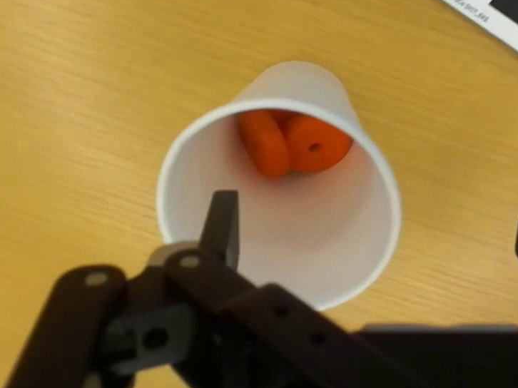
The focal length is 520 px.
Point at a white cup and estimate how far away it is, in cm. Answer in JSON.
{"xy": [315, 235], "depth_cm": 23.6}
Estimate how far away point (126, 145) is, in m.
0.304
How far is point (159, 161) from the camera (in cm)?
30.6
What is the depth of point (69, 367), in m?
0.084
